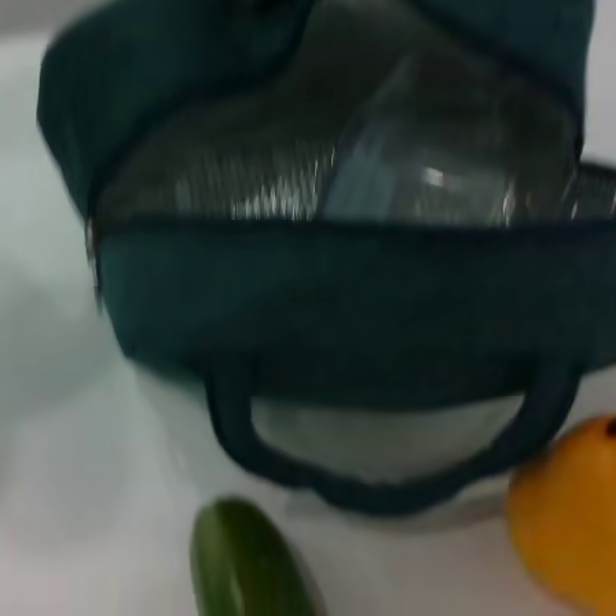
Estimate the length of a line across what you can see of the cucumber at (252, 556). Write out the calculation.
Physical size ≈ 3.9 cm
Opposite edges: (190, 556), (293, 556)
Size in the image = 293 − 190 = 103 px
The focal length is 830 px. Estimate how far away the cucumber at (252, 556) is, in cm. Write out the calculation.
Distance = focal length × physical size / size in the image = 830 × 3.9 / 103 = 31.4 cm
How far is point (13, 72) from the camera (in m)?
0.651
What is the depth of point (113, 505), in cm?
36.7
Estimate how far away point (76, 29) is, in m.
0.302
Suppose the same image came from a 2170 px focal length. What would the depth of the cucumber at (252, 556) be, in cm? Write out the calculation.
Distance = focal length × physical size / size in the image = 2170 × 3.9 / 103 = 82.2 cm
